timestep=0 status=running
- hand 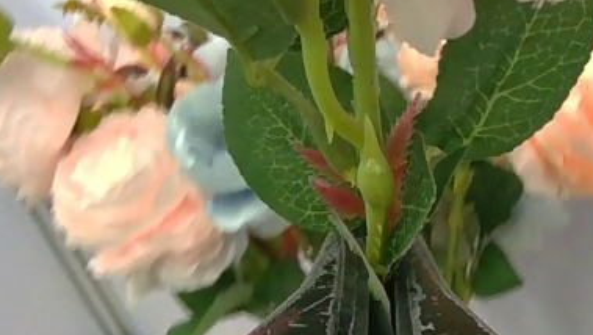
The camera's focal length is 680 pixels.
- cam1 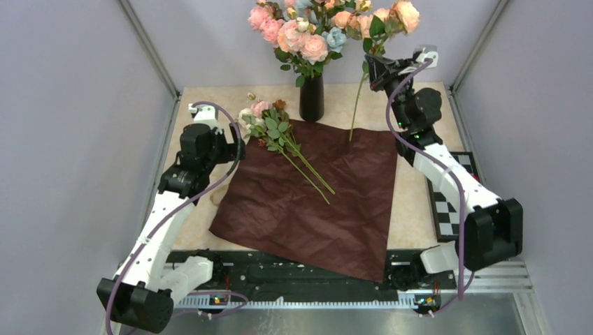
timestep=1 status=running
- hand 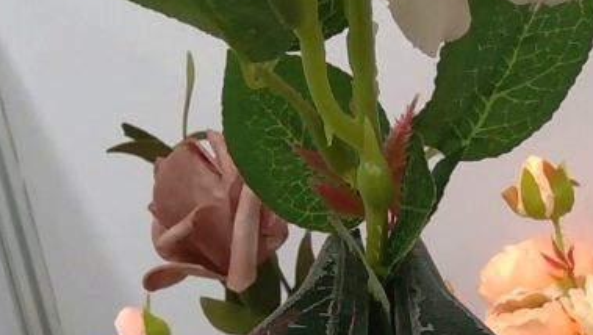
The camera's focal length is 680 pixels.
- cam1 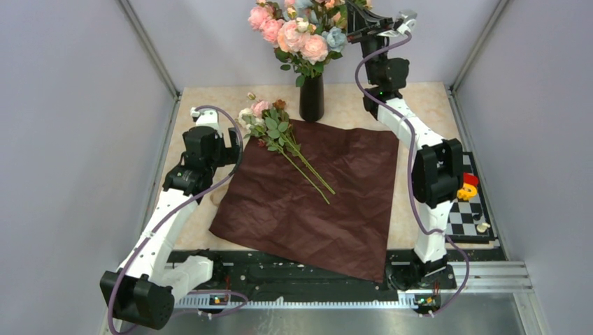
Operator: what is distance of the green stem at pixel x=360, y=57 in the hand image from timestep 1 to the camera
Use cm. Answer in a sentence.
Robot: From the lens, the green stem at pixel x=360, y=57 in the hand image from timestep 1 is about 10.5 centimetres away.
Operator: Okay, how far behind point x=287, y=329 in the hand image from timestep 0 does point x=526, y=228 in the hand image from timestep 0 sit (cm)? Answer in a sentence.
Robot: The depth of point x=526, y=228 in the hand image from timestep 0 exceeds that of point x=287, y=329 in the hand image from timestep 0 by 24.2 centimetres.
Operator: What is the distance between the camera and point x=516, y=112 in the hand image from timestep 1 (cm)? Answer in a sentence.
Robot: By my estimate, point x=516, y=112 in the hand image from timestep 1 is 11.9 centimetres from the camera.
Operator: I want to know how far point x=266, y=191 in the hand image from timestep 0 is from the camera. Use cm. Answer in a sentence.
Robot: The camera is separated from point x=266, y=191 in the hand image from timestep 0 by 13.0 centimetres.
